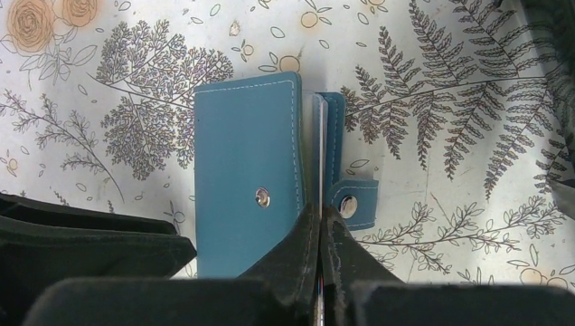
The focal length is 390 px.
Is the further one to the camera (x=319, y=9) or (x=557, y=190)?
(x=319, y=9)

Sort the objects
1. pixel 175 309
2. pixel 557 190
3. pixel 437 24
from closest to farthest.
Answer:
pixel 175 309 < pixel 557 190 < pixel 437 24

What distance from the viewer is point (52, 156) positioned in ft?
0.855

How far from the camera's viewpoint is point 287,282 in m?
0.077

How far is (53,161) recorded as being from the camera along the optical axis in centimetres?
26.0

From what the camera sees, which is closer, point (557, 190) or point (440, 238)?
point (557, 190)

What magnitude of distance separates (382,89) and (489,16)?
5.5 cm

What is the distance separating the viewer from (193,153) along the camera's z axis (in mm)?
222

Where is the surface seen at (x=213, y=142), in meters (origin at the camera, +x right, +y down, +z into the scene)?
(-0.036, -0.010, 0.199)

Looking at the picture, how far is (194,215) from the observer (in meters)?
0.223

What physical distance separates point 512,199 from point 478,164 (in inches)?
0.82

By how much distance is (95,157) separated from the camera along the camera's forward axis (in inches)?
9.75

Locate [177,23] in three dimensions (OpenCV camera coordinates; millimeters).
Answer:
(-60, -76, 221)

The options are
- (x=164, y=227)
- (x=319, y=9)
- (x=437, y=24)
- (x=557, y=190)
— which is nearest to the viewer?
(x=557, y=190)

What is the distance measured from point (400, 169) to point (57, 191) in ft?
0.706

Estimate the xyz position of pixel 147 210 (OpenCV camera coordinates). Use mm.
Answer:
(-81, 28, 235)

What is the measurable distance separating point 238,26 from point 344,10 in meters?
0.057

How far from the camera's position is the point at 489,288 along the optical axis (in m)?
0.032

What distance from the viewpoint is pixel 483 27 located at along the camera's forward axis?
16.4cm

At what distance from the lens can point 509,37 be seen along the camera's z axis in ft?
0.524

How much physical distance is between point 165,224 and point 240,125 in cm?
7.4

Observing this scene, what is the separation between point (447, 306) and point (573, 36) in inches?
3.67

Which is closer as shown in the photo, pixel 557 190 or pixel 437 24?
pixel 557 190
